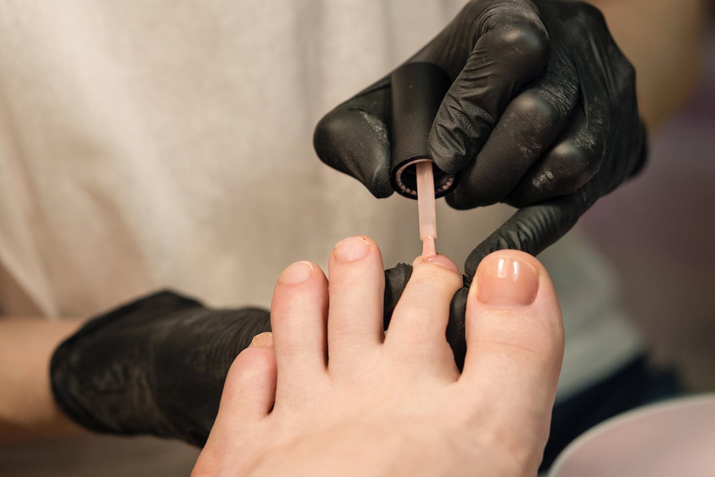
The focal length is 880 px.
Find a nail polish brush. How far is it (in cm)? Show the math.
Position in the image: (413, 142)
Edge pixels: (413, 64), (424, 256)
Span in pixels = sqrt((424 - 413)^2 + (256 - 64)^2) = 192 px
Physical span ≈ 5.4 cm
Depth = focal length * physical span / span in pixels = 880 * 5.4 / 192 = 24.8 cm
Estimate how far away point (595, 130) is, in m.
0.25
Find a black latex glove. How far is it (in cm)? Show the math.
Position in the image: (162, 365)
Edge pixels: (56, 396), (408, 279)
Span in pixels = sqrt((408 - 56)^2 + (396 - 279)^2) = 371 px
Physical span ≈ 12.2 cm
Depth = focal length * physical span / span in pixels = 880 * 12.2 / 371 = 28.9 cm
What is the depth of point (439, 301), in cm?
23.6
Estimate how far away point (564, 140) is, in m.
0.24
